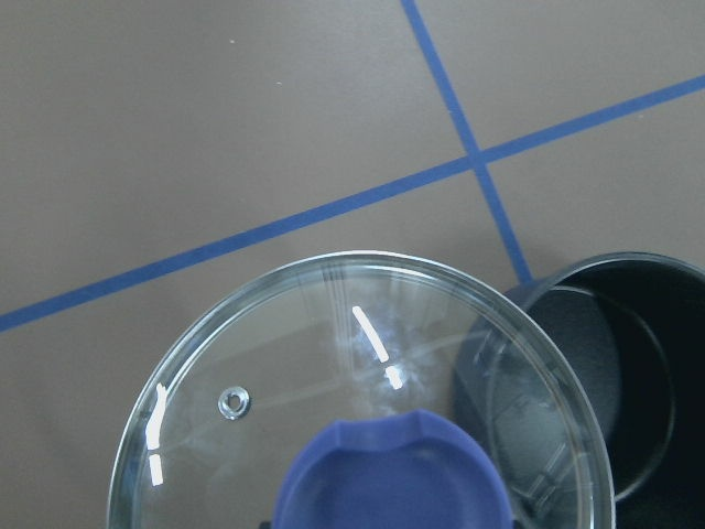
Along the camera's viewing axis, the spot at pixel 93,202 is 33.8 centimeters out.
From the lens, the spot at pixel 270,123 is about 35.4 centimeters away.
The spot at pixel 557,261 appears at a camera distance of 36.3 centimeters.
The estimated depth of the spot at pixel 459,98 from the camera is 36.9 centimeters.
The camera depth at the spot at pixel 239,47 is 35.8 centimeters.
